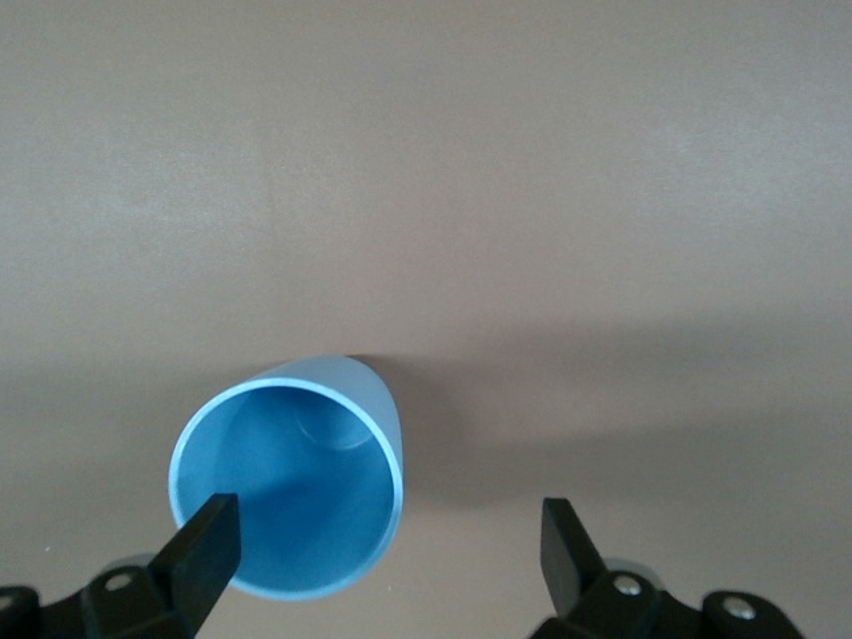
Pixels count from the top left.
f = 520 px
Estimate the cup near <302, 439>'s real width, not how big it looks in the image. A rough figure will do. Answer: 8 centimetres
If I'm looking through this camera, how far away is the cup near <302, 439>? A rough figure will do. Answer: 27 centimetres
